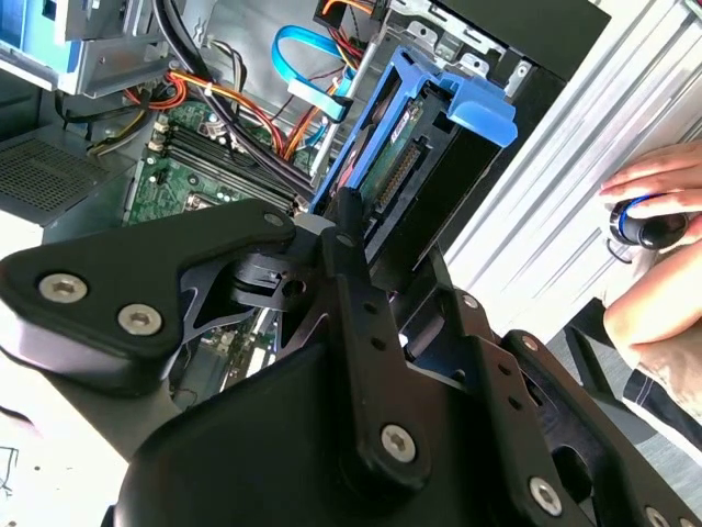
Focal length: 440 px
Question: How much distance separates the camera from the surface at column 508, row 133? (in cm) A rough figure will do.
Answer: roughly 11 cm

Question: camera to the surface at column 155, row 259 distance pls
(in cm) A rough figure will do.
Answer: roughly 8 cm

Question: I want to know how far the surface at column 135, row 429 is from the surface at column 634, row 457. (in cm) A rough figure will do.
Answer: roughly 10 cm

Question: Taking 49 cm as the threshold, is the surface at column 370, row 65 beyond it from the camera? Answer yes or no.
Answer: no

